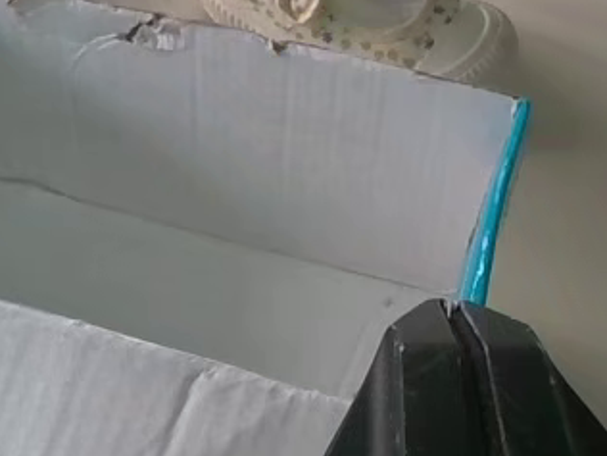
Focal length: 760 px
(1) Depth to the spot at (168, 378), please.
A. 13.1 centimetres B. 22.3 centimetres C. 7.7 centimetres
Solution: A. 13.1 centimetres
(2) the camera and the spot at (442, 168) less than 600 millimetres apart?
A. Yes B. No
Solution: A. Yes
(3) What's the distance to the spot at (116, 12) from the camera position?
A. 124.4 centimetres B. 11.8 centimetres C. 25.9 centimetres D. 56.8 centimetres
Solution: C. 25.9 centimetres
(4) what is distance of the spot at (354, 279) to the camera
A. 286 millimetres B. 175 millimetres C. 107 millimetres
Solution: A. 286 millimetres
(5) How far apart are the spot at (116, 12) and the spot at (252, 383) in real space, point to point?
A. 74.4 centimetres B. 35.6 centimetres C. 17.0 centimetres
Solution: C. 17.0 centimetres
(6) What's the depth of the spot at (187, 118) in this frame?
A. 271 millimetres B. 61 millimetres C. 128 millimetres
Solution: A. 271 millimetres
